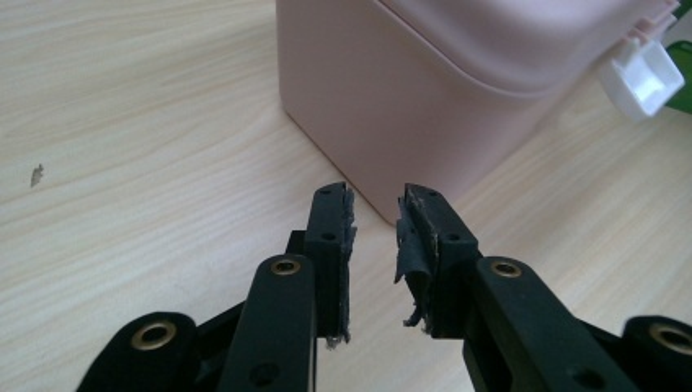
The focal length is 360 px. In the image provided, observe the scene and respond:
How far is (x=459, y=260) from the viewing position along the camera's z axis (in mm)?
78

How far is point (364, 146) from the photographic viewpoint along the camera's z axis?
7.91 inches

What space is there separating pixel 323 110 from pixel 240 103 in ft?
0.28

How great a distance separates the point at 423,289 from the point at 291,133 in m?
0.20

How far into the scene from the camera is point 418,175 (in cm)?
17.9

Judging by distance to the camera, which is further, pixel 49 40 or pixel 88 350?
pixel 49 40

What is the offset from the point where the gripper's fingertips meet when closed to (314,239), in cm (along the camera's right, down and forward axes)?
(-1.7, 0.2, -3.3)

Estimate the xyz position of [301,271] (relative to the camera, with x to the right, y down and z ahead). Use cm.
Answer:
(-0.9, 1.5, 7.2)

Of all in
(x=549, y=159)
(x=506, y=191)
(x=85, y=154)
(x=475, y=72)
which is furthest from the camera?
(x=549, y=159)

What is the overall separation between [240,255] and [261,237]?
0.02 meters

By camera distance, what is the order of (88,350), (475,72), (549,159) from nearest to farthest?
(475,72) < (88,350) < (549,159)

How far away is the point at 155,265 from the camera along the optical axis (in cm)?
19.8

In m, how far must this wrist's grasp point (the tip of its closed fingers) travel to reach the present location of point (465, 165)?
0.07

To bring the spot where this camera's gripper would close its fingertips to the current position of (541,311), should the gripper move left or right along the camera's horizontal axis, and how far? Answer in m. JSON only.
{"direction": "right", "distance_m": 0.024}

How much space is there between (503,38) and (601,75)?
90 millimetres

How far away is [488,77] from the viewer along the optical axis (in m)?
0.12

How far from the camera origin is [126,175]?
22.2 centimetres

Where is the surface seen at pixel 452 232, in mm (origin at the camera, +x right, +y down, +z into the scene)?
(24, 8, 81)

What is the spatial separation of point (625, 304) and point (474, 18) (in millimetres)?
221

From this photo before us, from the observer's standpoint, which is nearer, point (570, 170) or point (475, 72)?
point (475, 72)

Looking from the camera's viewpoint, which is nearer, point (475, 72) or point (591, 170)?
point (475, 72)

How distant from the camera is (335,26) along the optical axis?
0.541 feet

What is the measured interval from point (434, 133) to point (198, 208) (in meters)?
0.15

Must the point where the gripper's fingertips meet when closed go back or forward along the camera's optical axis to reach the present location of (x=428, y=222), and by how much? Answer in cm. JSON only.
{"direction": "back", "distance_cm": 2.8}

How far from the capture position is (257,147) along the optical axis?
0.25m

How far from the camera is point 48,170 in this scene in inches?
8.53

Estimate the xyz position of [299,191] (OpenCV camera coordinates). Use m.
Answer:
(-0.031, -0.003, 0.234)
